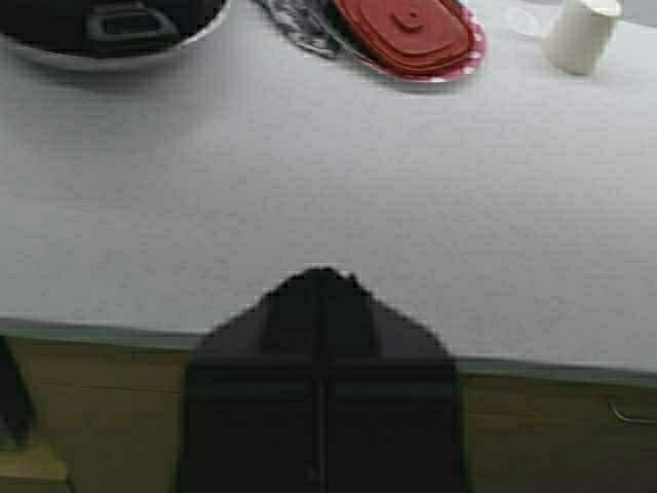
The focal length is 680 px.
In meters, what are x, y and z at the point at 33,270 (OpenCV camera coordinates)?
(-0.223, 0.001, 0.517)

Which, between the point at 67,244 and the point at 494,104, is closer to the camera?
the point at 67,244

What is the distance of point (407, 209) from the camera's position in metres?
0.63

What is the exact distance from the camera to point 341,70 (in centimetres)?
71.6

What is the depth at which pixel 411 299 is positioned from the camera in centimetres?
57.2

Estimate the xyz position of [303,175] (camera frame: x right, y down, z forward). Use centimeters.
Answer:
(-2.4, -8.6, 62.4)

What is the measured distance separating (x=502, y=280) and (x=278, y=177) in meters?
0.22

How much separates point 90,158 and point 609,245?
481 mm

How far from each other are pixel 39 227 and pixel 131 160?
0.327 ft

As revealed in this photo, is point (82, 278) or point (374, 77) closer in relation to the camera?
point (82, 278)

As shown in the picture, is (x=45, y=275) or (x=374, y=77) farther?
(x=374, y=77)

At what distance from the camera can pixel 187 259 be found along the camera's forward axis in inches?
21.62

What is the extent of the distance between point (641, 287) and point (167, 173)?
44.0 cm

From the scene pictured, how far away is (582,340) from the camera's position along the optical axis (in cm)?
58.4

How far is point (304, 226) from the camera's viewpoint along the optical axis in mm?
592

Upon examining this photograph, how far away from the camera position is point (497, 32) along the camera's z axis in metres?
0.81

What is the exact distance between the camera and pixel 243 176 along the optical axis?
0.61 m

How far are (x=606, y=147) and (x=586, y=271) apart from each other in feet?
0.59

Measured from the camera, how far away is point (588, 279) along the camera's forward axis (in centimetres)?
62.4

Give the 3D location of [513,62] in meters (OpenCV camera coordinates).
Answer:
(0.211, -0.239, 0.787)

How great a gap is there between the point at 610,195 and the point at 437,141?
0.603 ft
